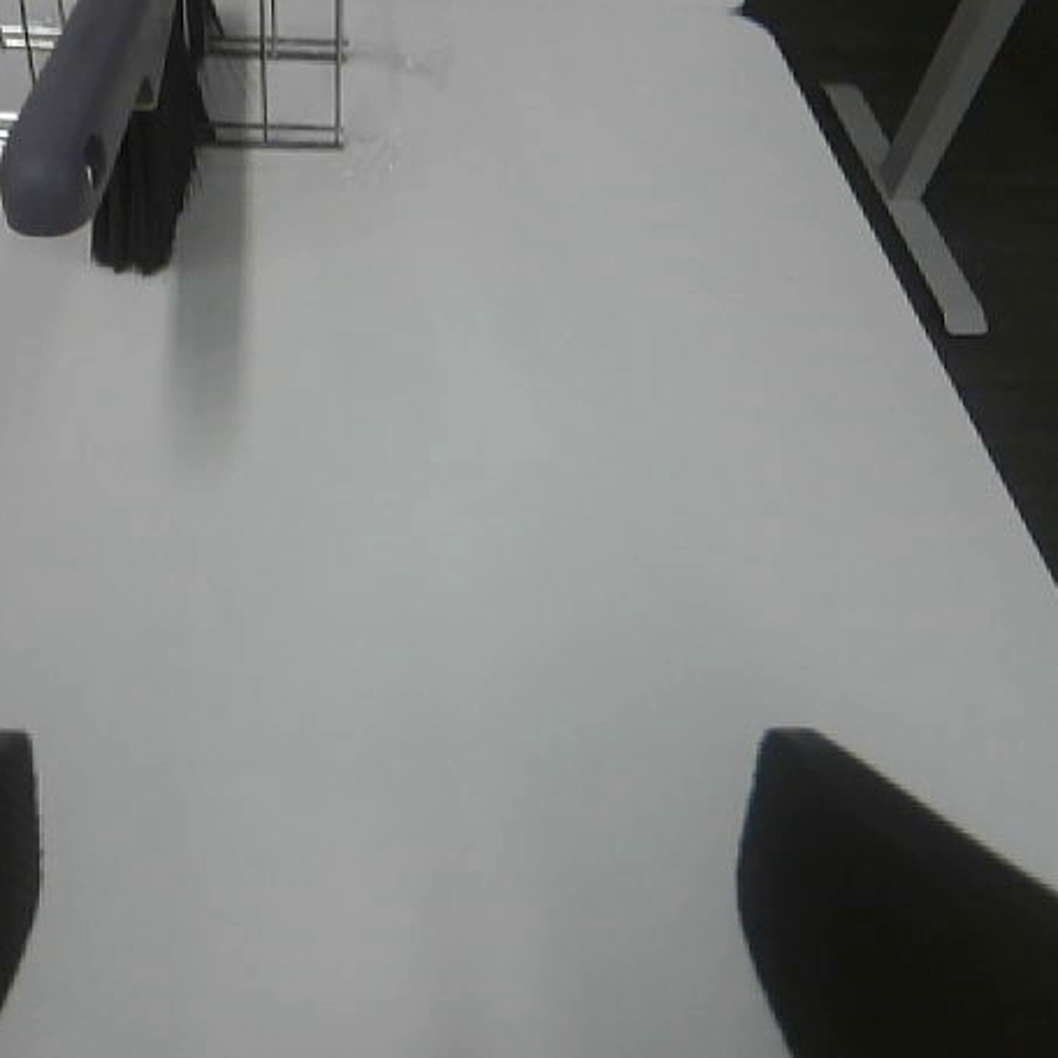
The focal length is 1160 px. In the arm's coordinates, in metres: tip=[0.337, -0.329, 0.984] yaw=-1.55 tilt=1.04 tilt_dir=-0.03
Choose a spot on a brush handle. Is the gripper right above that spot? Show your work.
Brush handle: pixel (105, 66)
Going straight down, the gripper lands: below the picture
Offset right in the picture ≈ -0.082 m
Offset up in the picture ≈ 0.323 m
Picture right, in the arm's axes = (cos(yaw), sin(yaw)) = (cos(-1.55), sin(-1.55)) = (0.021, -1.000)
Picture up, in the arm's axes = (-sin(yaw), cos(yaw)) = (1.000, 0.021)
Move = offset right × picture right + offset up × picture up = -0.082 × (0.021, -1.000) + 0.323 × (1.000, 0.021) = (0.321, 0.089) m
Target = tip + move = (0.337, -0.329) + (0.321, 0.089) = (0.658, -0.240) m
Length of the move = √(0.321² + 0.089²) = 0.333 m
Lined up (within 0.02 m)? 0.333 ≥ 0.02, so no
